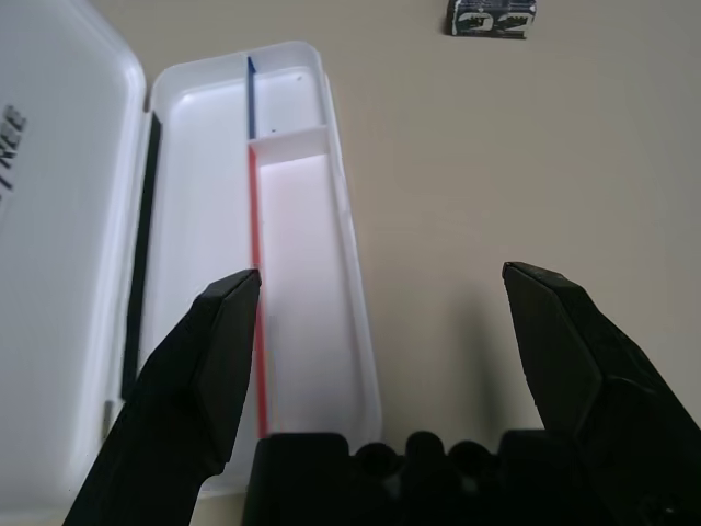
(1) Give me the depth of the surface at (464, 238).
Solution: 16.8 centimetres
(2) Give me the depth of the surface at (565, 458).
Solution: 6.1 centimetres
(3) Give me the depth of the surface at (381, 295).
Solution: 16.1 centimetres
(4) Give me the depth of the surface at (445, 159).
Solution: 18.7 centimetres
(5) Give me the depth of the surface at (529, 161).
Solution: 18.3 centimetres
(6) Give me the depth of the surface at (560, 297).
Solution: 9.5 centimetres
